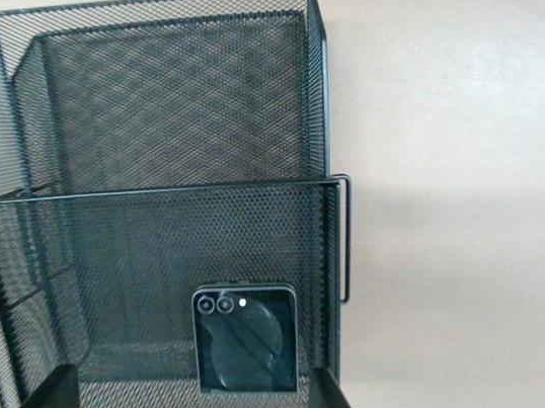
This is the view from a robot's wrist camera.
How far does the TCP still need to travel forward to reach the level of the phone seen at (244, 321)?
roughly 0.103 meters
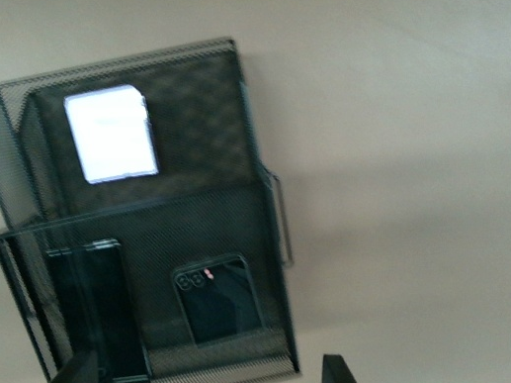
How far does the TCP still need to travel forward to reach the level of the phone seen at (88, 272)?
roughly 0.203 meters
